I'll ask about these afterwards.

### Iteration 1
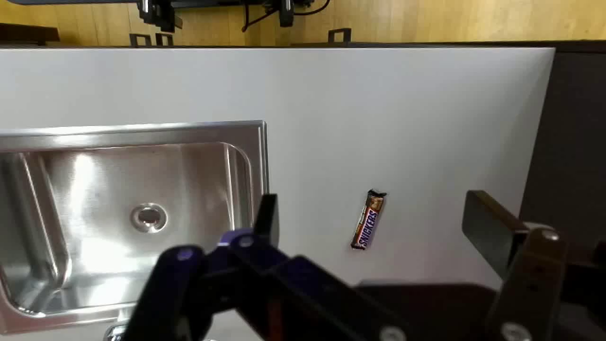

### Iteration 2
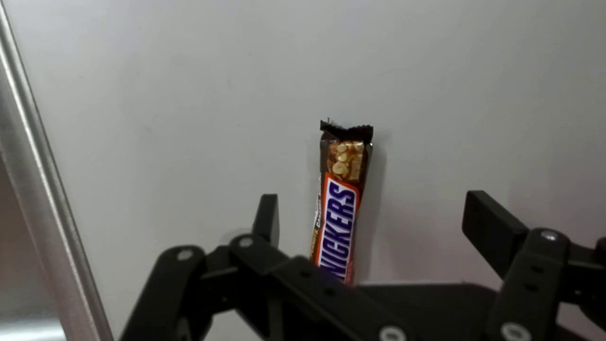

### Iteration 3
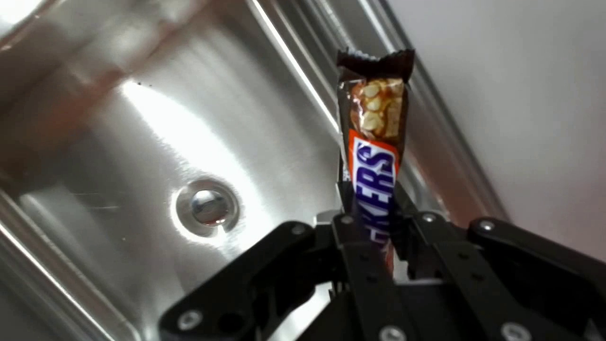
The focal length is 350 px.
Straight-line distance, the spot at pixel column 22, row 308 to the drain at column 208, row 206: 21.6 cm.
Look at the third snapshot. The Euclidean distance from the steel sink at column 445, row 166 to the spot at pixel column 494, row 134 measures 3.8 cm.
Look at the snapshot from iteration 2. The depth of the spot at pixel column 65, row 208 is 24.2 cm.
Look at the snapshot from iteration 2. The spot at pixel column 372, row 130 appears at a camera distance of 21.1 cm.
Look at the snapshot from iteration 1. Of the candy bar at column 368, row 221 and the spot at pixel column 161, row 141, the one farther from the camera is the candy bar at column 368, row 221.
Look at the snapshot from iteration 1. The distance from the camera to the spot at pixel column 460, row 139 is 64.0 cm.
